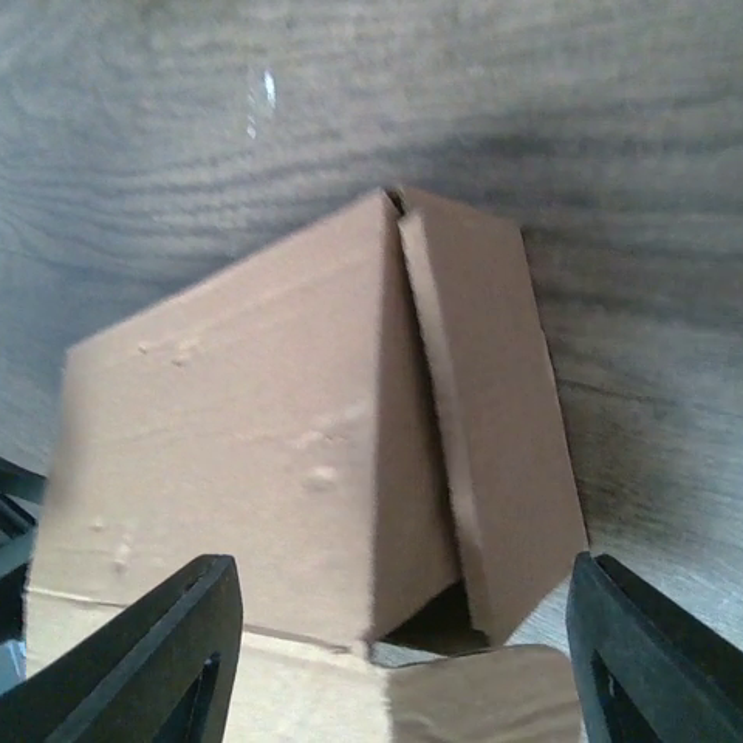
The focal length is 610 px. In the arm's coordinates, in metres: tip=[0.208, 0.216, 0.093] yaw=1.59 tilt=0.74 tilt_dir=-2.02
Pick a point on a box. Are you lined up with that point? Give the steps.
Box: pixel (333, 417)
Where the gripper would land if lowered straight down: (603, 472)
Offset right in the picture ≈ -0.033 m
Offset up in the picture ≈ 0.021 m
Picture right, in the arm's axes = (cos(yaw), sin(yaw)) = (cos(1.59), sin(1.59)) = (-0.019, 1.000)
Picture up, in the arm's axes = (-sin(yaw), cos(yaw)) = (-1.000, -0.019)
Move = offset right × picture right + offset up × picture up = -0.033 × (-0.019, 1.000) + 0.021 × (-1.000, -0.019) = (-0.020, -0.033) m
Goal = tip + move = (0.208, 0.216) + (-0.020, -0.033) = (0.188, 0.183) m
Distance to move = √((-0.020)² + (-0.033)²) = 0.039 m
Lined up (within 0.02 m)? 0.039 ≥ 0.02, so no
